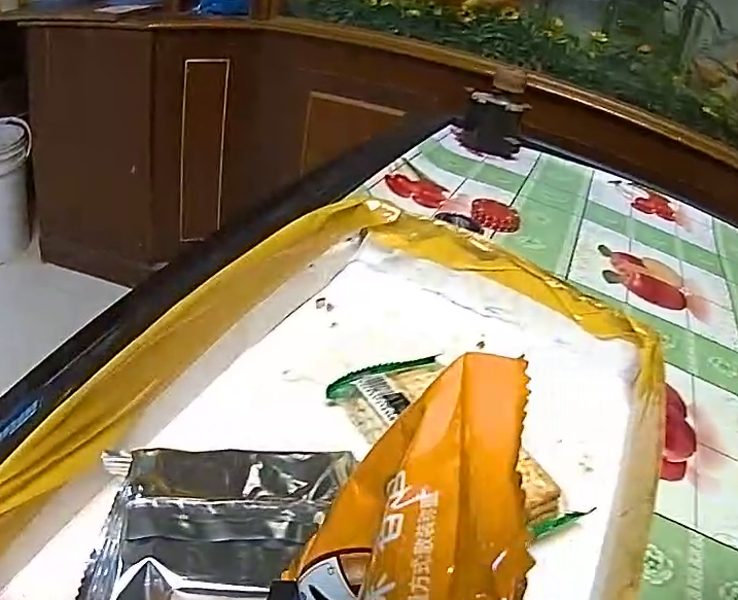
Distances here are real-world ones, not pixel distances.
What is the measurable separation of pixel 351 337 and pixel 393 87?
44.98 inches

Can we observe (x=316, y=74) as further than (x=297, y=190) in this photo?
Yes

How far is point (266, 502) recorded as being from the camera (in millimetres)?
194

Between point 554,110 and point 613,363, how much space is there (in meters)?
1.058

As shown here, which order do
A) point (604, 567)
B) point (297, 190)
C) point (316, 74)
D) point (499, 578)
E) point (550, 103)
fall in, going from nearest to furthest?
1. point (499, 578)
2. point (604, 567)
3. point (297, 190)
4. point (550, 103)
5. point (316, 74)

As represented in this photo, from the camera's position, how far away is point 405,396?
0.855 ft

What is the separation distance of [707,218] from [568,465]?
49.3cm

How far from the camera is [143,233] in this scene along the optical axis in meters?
1.565

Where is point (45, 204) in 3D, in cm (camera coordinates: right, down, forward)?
(-89.8, -30.7, 162.3)

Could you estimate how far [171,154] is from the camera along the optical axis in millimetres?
1478

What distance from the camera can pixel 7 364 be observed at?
1.362 meters

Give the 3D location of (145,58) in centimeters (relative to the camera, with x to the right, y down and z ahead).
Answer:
(-49.6, -57.7, 132.9)

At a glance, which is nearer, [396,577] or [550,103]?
[396,577]

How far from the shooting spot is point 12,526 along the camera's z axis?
167 millimetres

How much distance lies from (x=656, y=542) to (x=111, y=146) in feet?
5.023

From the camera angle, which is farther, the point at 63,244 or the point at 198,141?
the point at 63,244

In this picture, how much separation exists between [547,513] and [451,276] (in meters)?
0.162

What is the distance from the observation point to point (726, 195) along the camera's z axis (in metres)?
1.196

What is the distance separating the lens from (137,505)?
180mm

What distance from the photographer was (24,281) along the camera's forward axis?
1652 millimetres

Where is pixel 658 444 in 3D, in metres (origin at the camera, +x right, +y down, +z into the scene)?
(0.117, 0.053, 0.231)

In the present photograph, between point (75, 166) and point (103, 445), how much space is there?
1543mm

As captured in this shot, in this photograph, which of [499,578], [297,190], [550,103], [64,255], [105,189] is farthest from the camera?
[64,255]
